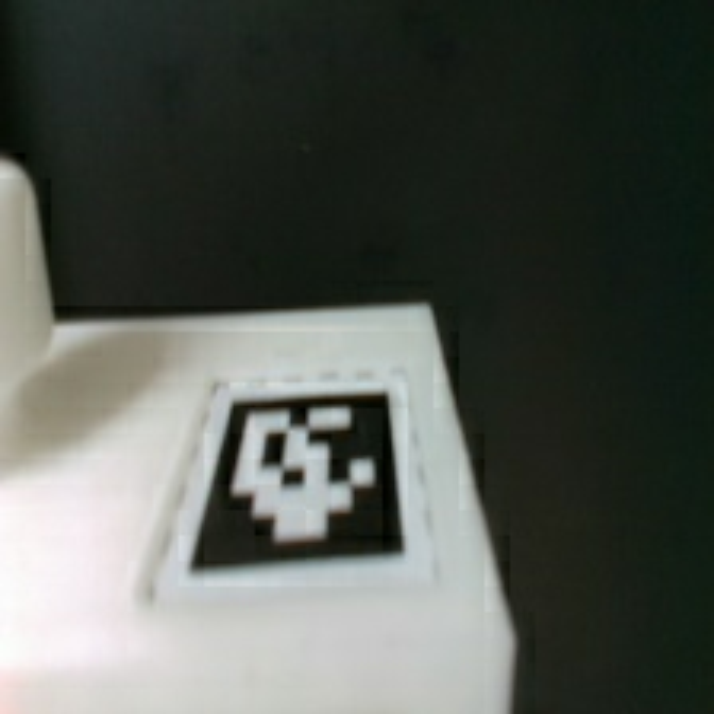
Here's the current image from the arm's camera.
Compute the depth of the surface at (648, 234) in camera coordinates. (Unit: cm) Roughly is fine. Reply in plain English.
The surface at (648, 234) appears at a camera distance of 13 centimetres.
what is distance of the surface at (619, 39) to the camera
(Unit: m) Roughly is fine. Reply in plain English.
Along the camera's viewing axis, the surface at (619, 39) is 0.12 metres out.
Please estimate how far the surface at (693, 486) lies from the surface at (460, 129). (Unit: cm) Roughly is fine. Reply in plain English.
In the real scene, the surface at (693, 486) and the surface at (460, 129) are separated by 9 centimetres, point to point.
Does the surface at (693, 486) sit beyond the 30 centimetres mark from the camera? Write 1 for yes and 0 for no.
0
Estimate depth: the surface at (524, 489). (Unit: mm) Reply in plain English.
The estimated depth of the surface at (524, 489) from the camera is 144 millimetres.
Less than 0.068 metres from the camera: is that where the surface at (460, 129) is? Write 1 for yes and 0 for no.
0
